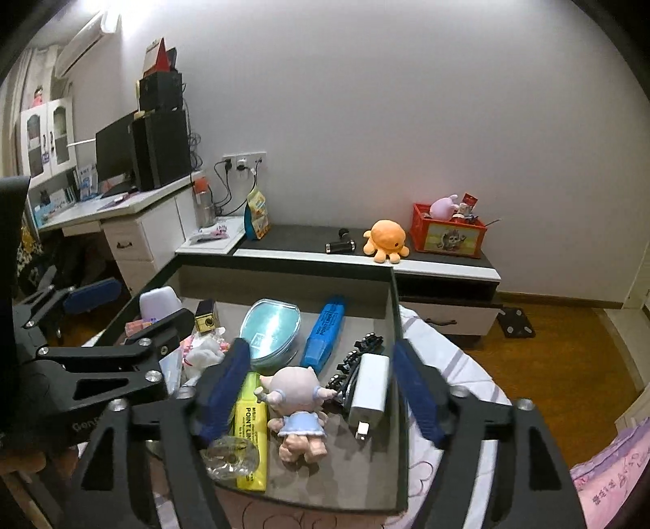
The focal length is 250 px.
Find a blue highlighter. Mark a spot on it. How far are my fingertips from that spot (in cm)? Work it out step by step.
Where the fingertips would meet: pixel (322, 348), depth ≈ 12.9 cm
Blue highlighter: pixel (319, 346), depth ≈ 22.2 cm
Forward = object depth - fingertip depth = 22.2 - 12.9 = 9.3 cm
Right of the fingertips ≈ -0.2 cm
Down from the fingertips ≈ 2.4 cm
Total distance = √(forward² + right² + down²) = √(9.3² + (-0.2)² + 2.4²) = 9.6 cm
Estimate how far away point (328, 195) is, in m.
1.168
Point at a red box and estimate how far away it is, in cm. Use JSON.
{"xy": [432, 236], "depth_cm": 98.2}
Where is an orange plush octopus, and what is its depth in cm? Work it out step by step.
Position in the image: (386, 237)
Edges: (386, 257), (387, 220)
Span in pixels = √((387 - 386)² + (257 - 220)²) = 37 px
Real span ≈ 14.8 cm
Distance = focal length · real span / span in pixels = 250 · 14.8 / 37 = 100.0 cm
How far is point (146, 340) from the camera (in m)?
0.099
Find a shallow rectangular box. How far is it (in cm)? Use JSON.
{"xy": [360, 476], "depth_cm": 13.6}
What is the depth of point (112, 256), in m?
1.732
